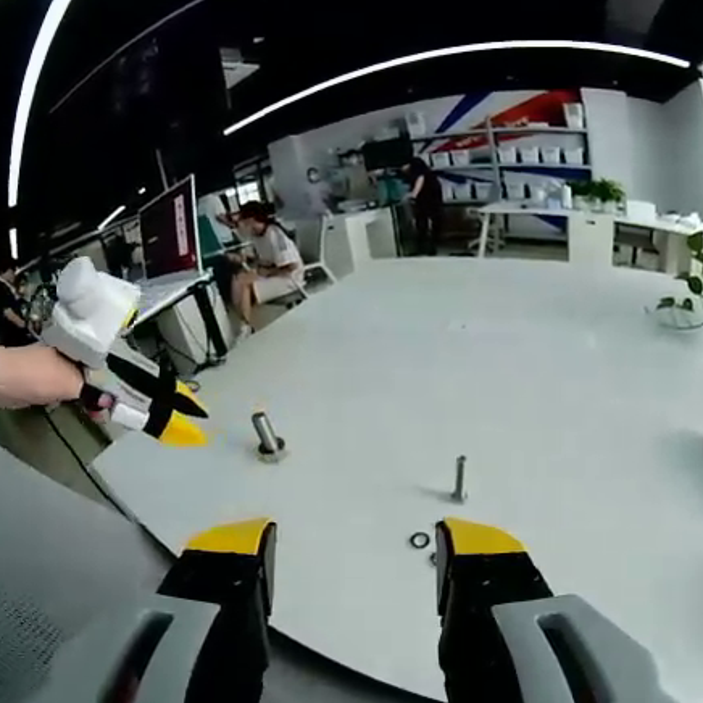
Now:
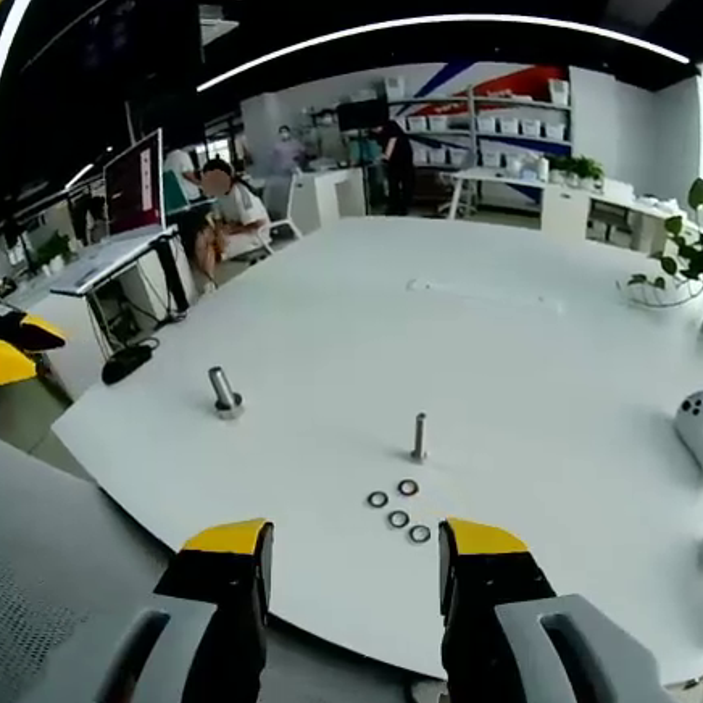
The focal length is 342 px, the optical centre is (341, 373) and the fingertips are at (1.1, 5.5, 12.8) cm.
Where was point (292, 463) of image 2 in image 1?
[334, 506]
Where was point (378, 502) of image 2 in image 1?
[420, 543]
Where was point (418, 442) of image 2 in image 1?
[459, 483]
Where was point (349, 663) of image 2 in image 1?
[383, 696]
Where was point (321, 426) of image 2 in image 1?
[362, 469]
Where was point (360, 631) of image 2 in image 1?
[392, 664]
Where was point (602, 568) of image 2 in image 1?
[631, 594]
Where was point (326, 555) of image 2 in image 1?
[365, 594]
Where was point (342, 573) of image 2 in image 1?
[380, 611]
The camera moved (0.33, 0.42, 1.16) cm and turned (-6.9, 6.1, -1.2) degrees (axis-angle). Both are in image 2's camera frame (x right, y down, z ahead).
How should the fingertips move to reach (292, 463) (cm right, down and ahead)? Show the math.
Same point in image 1: (334, 506)
Lens distortion: small
Without the rotation = (334, 506) rotated by (6.9, -6.1, 1.2) degrees = (296, 461)
Parallax in x = 296 - 292 = 4 px, too small to triangulate
Depth by eye ~ 33.7 cm
Right of the camera ~ -5.0 cm
Down from the camera ~ 9.1 cm
Offset = (right, down, depth) - fingertips = (-5.0, 9.1, 33.7) - (1.1, 5.5, 12.8) = (-6.1, 3.6, 20.9) cm
Between the fingers? no
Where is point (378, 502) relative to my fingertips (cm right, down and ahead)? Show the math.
Same point in image 1: (420, 543)
Lens distortion: too large to triangulate
Depth by eye ~ 28.9 cm
Right of the camera ~ 3.3 cm
Down from the camera ~ 11.5 cm
Offset = (right, down, depth) - fingertips = (3.3, 11.5, 28.9) - (1.1, 5.5, 12.8) = (2.2, 6.0, 16.1) cm
Between the fingers? no
